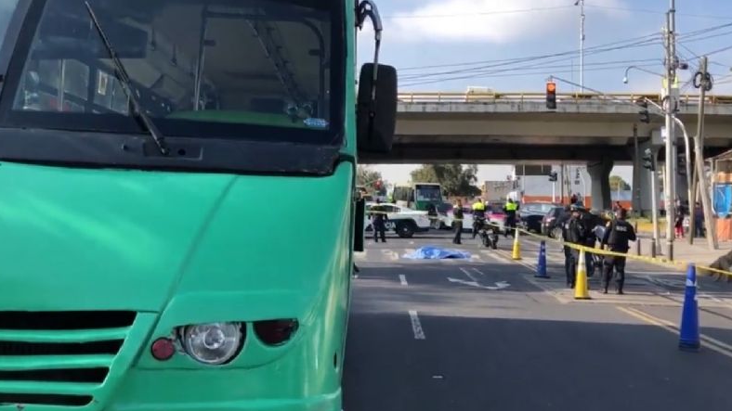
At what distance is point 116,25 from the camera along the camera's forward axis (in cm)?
407

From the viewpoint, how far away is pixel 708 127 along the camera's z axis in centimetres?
4953

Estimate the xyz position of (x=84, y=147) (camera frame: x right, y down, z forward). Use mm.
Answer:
(-1176, -241, 3534)

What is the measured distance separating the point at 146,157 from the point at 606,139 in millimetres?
52454

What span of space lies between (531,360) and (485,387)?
59.0 inches

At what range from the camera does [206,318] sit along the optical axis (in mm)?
3059

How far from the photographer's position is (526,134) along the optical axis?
160ft

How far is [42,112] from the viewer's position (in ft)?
12.2

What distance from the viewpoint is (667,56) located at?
30048mm

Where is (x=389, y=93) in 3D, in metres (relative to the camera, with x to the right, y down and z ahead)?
(0.13, -0.63, 4.71)

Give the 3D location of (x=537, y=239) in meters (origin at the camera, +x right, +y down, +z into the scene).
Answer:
(7.94, 1.59, 38.65)

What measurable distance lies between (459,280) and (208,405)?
14911 millimetres

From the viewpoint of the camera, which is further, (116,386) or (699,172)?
(699,172)

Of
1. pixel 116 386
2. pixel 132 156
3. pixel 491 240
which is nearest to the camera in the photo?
pixel 116 386

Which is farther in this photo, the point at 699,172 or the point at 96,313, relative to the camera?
the point at 699,172

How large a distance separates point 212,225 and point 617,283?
14089 millimetres

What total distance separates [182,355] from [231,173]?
851 mm

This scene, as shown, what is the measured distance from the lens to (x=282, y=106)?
13.4ft

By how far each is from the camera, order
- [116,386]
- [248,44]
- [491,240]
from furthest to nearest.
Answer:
[491,240], [248,44], [116,386]

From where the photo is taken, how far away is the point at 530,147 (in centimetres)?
5891

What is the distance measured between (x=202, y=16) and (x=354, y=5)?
1.04 metres

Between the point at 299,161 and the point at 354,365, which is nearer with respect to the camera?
the point at 299,161

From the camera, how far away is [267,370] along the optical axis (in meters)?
3.10
